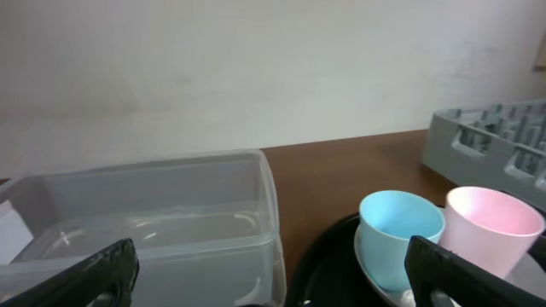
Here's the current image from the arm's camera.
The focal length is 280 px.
If we want the gripper farther from the blue cup at (x=401, y=216), do we nudge it right or left?
left
In image terms, is the needed movement of the pink cup at (x=473, y=237) to the left or to the right to align it with the gripper?
left
